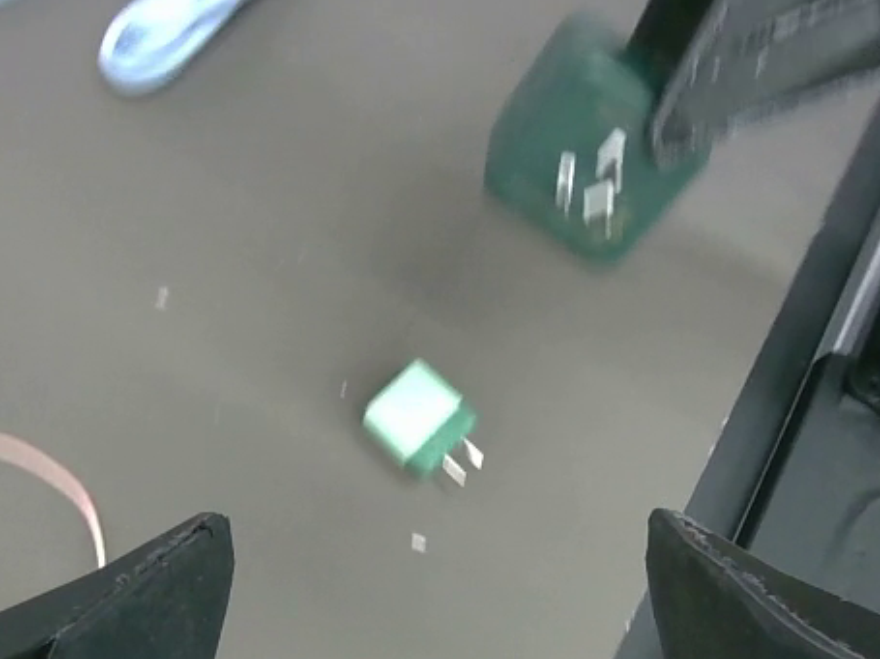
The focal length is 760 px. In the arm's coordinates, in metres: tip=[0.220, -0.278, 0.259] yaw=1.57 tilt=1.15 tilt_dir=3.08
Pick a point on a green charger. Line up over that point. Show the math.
Green charger: pixel (418, 418)
Going straight down, the gripper lands at: (377, 599)
Error right in the picture ≈ 0.017 m
Error up in the picture ≈ 0.087 m
Picture right, in the arm's axes = (cos(yaw), sin(yaw)) = (cos(1.57), sin(1.57)) = (0.001, 1.000)
Picture up, in the arm's axes = (-sin(yaw), cos(yaw)) = (-1.000, 0.001)
Move = error right * picture right + error up * picture up = 0.017 * (0.001, 1.000) + 0.087 * (-1.000, 0.001) = (-0.087, 0.017) m
New position = tip + move = (0.220, -0.278) + (-0.087, 0.017) = (0.133, -0.261) m
Length of the move = sqrt((-0.087)^2 + 0.017^2) = 0.089 m
Lined up before the move (within 0.02 m)? 0.089 >= 0.02, so no
